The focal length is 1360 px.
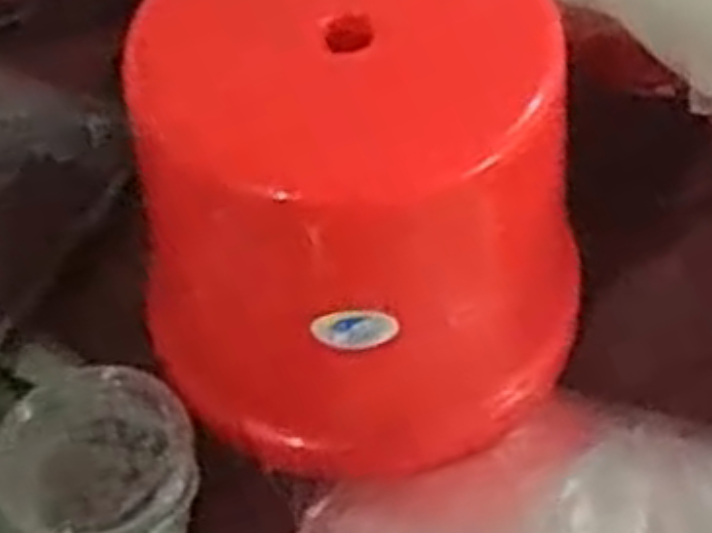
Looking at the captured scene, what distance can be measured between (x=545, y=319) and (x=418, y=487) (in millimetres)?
133

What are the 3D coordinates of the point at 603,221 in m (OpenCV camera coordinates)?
(0.182, -0.033, 0.987)

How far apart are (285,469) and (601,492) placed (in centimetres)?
19.7

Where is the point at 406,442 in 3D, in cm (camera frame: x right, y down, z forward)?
(3.2, 10.9, 84.3)

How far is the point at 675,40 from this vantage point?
744 mm

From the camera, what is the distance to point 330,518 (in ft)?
2.775

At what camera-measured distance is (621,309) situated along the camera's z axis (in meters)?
0.951

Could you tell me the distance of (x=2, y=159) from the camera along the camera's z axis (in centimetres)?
90.1

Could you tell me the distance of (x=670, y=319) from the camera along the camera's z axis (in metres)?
0.938

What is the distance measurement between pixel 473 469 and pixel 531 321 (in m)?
0.100

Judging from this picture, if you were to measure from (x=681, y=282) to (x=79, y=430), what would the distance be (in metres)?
0.423

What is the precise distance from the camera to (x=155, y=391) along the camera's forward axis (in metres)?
0.834

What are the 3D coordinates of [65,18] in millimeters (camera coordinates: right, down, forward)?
(-213, -183, 1022)

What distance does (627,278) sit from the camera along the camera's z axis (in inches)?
37.90

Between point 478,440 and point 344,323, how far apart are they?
0.157 metres

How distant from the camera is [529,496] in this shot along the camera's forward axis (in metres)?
0.830

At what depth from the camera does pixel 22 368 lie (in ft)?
2.871
